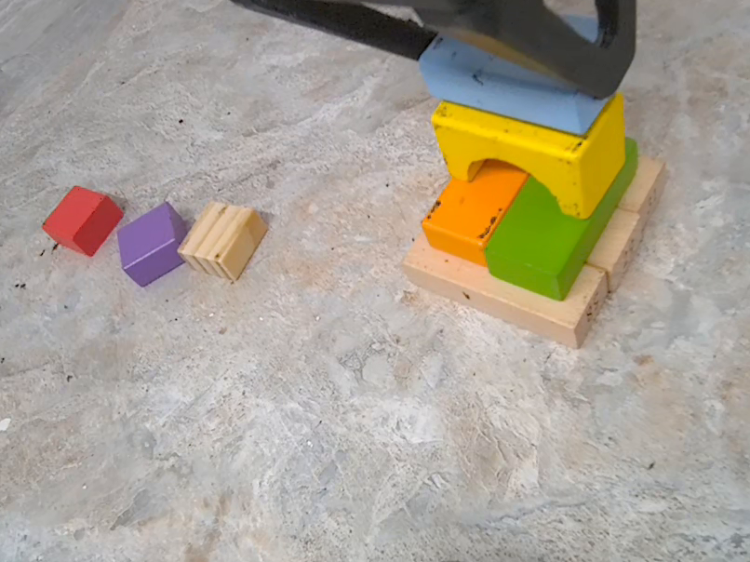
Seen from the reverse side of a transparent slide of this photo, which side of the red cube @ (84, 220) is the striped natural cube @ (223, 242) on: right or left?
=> Left
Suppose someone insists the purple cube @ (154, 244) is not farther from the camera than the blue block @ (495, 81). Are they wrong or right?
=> Wrong
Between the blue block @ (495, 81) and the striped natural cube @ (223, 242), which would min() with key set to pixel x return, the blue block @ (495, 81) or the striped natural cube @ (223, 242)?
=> The striped natural cube
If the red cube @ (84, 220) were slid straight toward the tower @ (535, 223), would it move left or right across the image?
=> Right
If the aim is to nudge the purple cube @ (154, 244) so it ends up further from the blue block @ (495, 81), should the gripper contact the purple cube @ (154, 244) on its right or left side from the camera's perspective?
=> Right
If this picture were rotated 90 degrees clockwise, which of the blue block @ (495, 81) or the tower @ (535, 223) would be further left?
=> The tower
